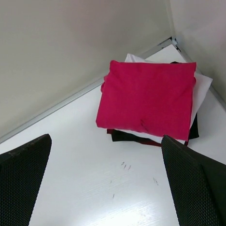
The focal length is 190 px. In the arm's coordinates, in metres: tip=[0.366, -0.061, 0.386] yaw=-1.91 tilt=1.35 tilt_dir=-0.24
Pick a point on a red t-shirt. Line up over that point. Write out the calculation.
Red t-shirt: at (147, 99)
Where the gripper would land: (174, 185)
Error right in the image ≈ -0.018 m
Error up in the image ≈ 0.170 m
Image right, in the arm's axes = (cos(yaw), sin(yaw)) = (cos(-1.91), sin(-1.91)) = (-0.333, -0.943)
Image up, in the arm's axes = (-sin(yaw), cos(yaw)) = (0.943, -0.333)
Move = error right · image right + error up · image up = -0.018 · (-0.333, -0.943) + 0.170 · (0.943, -0.333) = (0.166, -0.040) m
Goal = tip + move = (0.366, -0.061) + (0.166, -0.040) = (0.532, -0.101) m
Distance to move = √(0.166² + (-0.040)²) = 0.171 m
Lined up to begin with (within 0.02 m)? 0.171 ≥ 0.02, so no
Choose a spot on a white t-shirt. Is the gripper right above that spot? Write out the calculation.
White t-shirt: at (201, 94)
Where the gripper would land: (174, 185)
Error right in the image ≈ 0.095 m
Error up in the image ≈ 0.179 m
Image right, in the arm's axes = (cos(yaw), sin(yaw)) = (cos(-1.91), sin(-1.91)) = (-0.333, -0.943)
Image up, in the arm's axes = (-sin(yaw), cos(yaw)) = (0.943, -0.333)
Move = error right · image right + error up · image up = 0.095 · (-0.333, -0.943) + 0.179 · (0.943, -0.333) = (0.137, -0.149) m
Goal = tip + move = (0.366, -0.061) + (0.137, -0.149) = (0.503, -0.210) m
Distance to move = √(0.137² + (-0.149)²) = 0.202 m
Lined up (within 0.02 m)? 0.202 ≥ 0.02, so no
